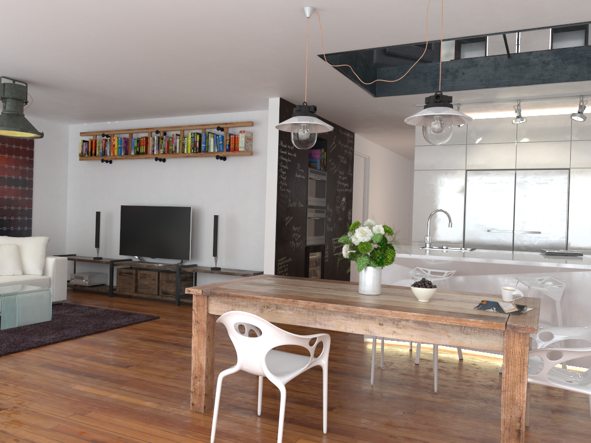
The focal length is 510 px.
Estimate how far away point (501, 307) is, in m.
2.623
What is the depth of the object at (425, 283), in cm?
282.8
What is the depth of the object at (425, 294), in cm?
282.8
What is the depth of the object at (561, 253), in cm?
471.6
